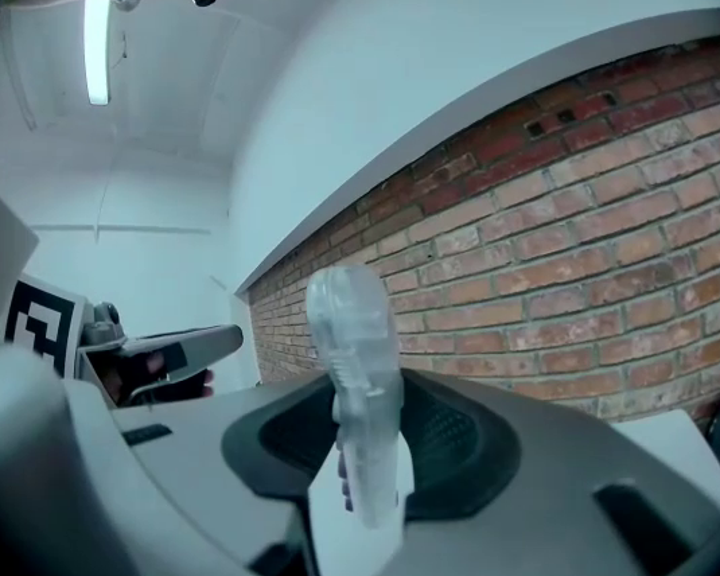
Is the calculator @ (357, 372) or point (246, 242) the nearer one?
Should be the calculator @ (357, 372).
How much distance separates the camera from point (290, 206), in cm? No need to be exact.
75 cm from the camera.
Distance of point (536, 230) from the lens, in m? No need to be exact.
0.30 m from the camera.
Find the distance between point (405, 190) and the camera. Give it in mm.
Roughly 520 mm.
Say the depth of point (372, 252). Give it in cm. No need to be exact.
Looks like 63 cm.
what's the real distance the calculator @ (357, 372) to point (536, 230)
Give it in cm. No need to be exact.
Close to 43 cm.
